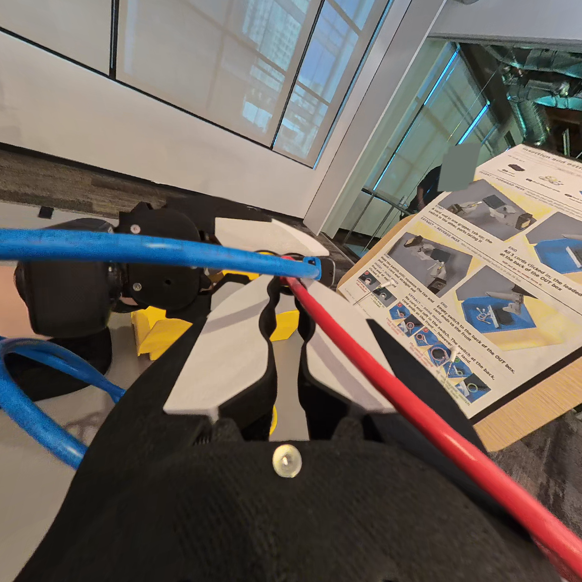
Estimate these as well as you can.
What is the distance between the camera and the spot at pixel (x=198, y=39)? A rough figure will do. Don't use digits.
two hundred six centimetres
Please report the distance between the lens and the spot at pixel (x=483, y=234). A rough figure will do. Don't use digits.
thirty-eight centimetres
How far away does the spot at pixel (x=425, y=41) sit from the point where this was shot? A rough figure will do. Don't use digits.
two hundred sixty-six centimetres
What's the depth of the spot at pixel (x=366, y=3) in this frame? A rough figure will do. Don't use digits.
two hundred forty-seven centimetres
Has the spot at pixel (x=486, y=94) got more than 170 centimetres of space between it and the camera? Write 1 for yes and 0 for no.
1
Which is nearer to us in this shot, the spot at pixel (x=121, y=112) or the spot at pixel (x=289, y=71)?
the spot at pixel (x=121, y=112)
